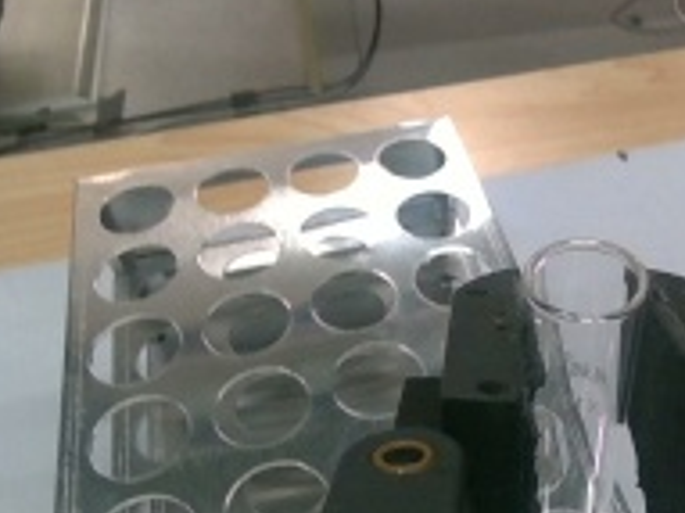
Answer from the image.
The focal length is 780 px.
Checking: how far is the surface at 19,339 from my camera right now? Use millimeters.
288 millimeters
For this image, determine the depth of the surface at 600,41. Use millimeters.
1628 millimeters
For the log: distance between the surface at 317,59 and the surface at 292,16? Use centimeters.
28.7 centimeters
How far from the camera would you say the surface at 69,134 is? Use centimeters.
159.3 centimeters
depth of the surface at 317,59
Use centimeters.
164.4 centimeters
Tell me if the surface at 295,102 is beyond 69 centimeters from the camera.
yes
